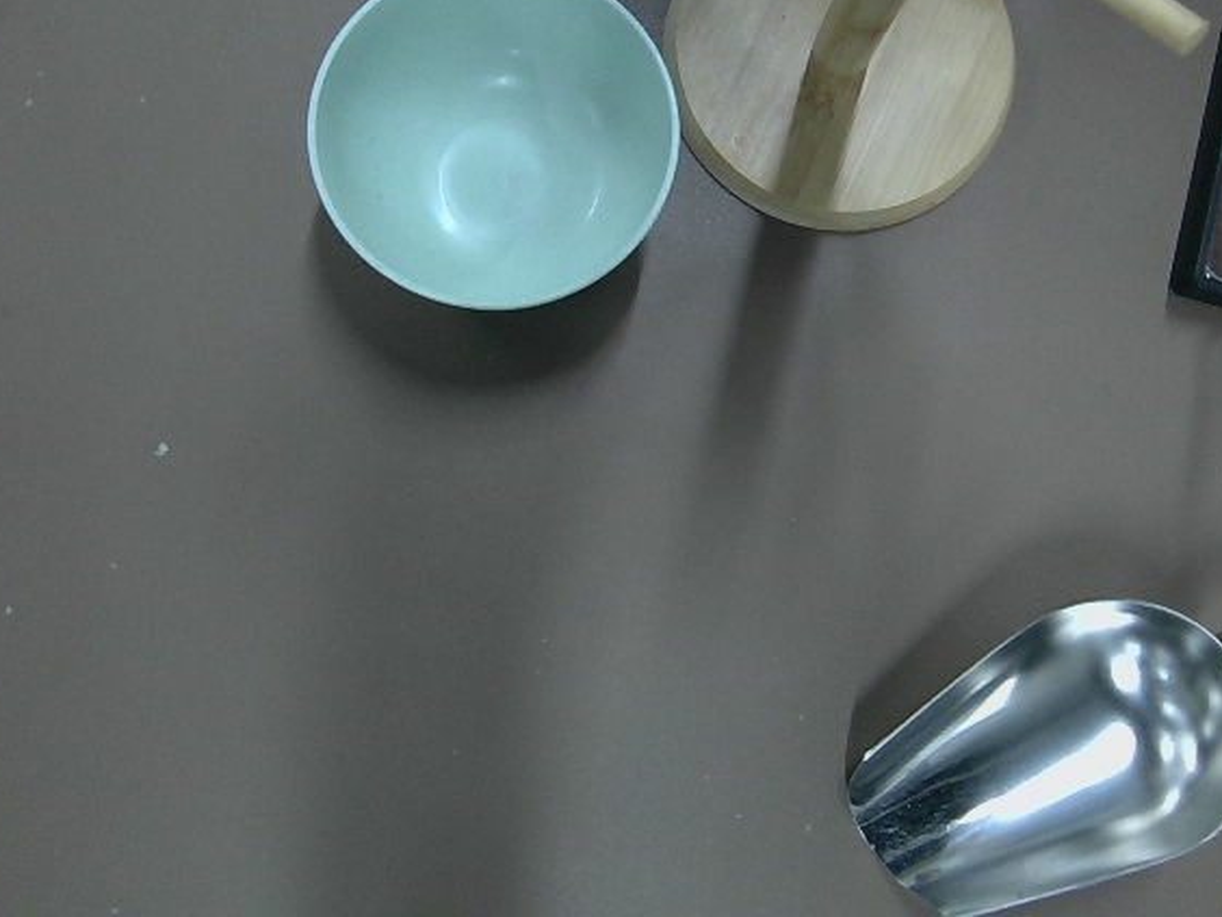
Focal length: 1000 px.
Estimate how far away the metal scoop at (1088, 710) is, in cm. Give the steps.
Actual size ≈ 9.8 cm
Edges: (1058, 610), (1137, 867)
Size in pixels = √((1137 - 1058)² + (867 - 610)²) = 269 px
Distance from the camera = focal length · actual size / size in pixels = 1000 · 9.8 / 269 = 36.4 cm
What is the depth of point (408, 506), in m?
0.400
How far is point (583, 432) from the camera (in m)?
0.407
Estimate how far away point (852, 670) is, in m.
0.399
